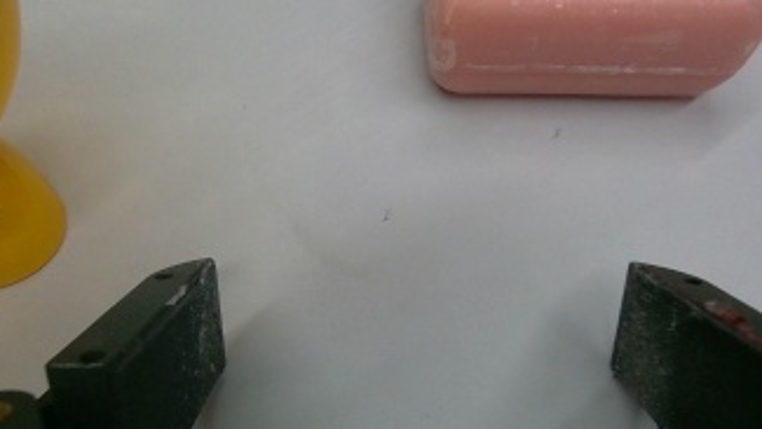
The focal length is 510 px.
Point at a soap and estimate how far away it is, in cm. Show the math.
Location: (617, 38)
Edge pixels: (427, 38), (760, 38)
Apparent span = 760 - 427 = 333 px
True span ≈ 7.5 cm
Distance from the camera = focal length * true span / apparent span = 510 * 7.5 / 333 = 11.5 cm
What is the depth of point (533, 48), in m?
0.117
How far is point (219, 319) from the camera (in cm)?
9.6
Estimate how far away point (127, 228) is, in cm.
11.5
